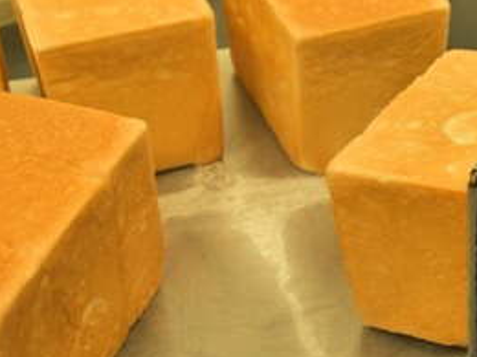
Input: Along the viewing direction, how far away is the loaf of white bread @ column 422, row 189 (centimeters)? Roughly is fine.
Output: 67 cm
